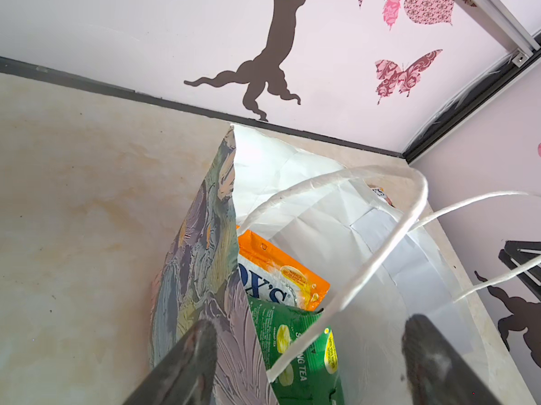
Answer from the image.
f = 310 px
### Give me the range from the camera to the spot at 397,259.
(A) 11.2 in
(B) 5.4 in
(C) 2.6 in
(A)

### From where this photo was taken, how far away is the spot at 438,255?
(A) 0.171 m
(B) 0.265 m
(B)

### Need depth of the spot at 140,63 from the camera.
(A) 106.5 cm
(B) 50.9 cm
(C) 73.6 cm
(B)

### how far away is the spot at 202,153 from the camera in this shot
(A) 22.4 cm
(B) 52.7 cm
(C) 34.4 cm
(B)

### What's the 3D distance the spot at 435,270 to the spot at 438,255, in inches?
0.5 in.

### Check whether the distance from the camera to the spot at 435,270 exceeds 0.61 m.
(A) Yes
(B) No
(B)

